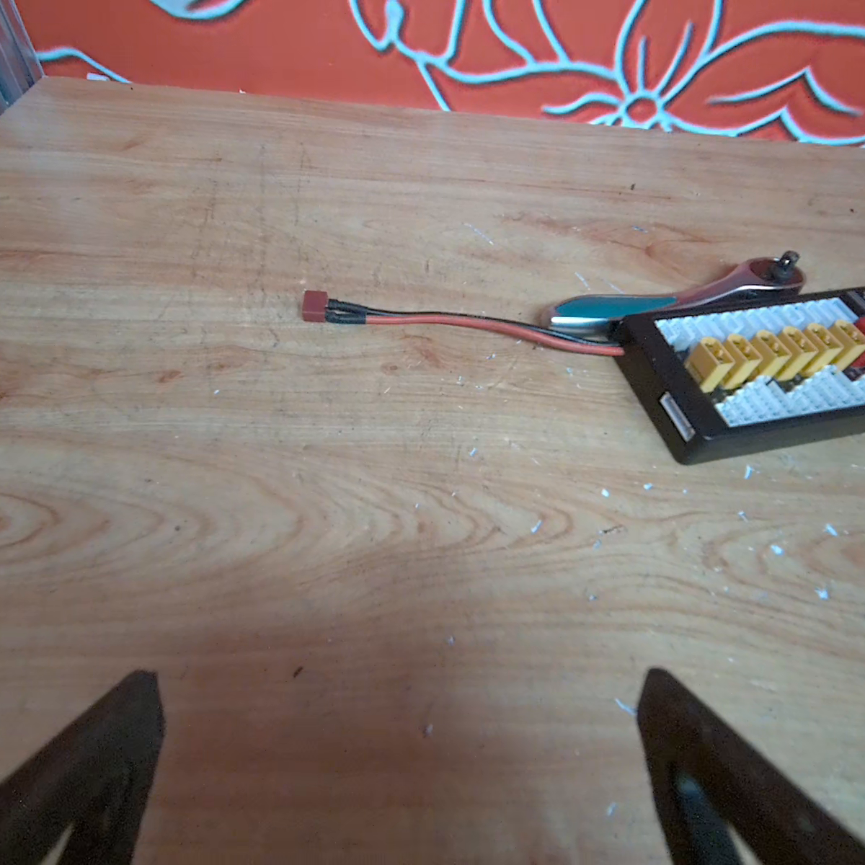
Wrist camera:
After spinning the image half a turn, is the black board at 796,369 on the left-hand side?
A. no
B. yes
B. yes

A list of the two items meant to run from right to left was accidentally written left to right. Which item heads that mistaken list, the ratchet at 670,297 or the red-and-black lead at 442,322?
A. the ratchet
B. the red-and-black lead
B. the red-and-black lead

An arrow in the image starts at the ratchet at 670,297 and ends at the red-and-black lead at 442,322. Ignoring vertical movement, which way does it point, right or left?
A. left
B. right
A. left

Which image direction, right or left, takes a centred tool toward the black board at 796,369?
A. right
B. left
A. right

